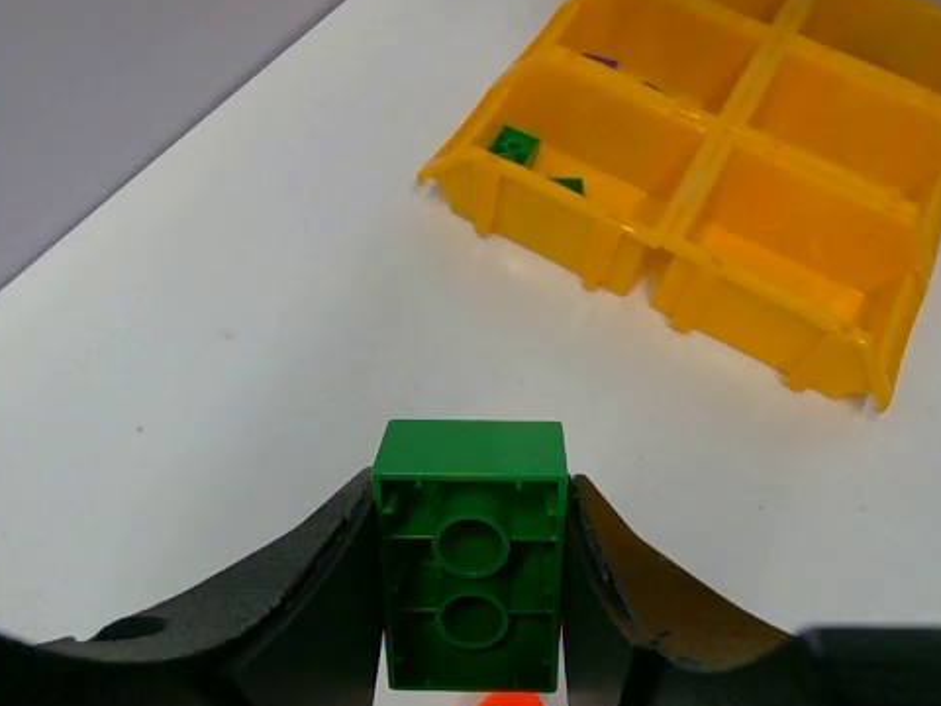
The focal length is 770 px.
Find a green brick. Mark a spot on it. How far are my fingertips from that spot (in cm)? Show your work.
Where the fingertips would meet: at (474, 486), depth ≈ 14.9 cm
Green brick: at (471, 497), depth ≈ 12.7 cm
Forward = object depth - fingertip depth = 12.7 - 14.9 = -2.2 cm
Right of the fingertips ≈ 0.0 cm
Down from the fingertips ≈ -0.1 cm
Distance = √(forward² + right² + down²) = √((-2.2)² + 0.0² + (-0.1)²) = 2.2 cm
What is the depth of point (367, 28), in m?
0.659
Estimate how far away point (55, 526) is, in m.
0.439
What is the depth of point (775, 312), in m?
0.485
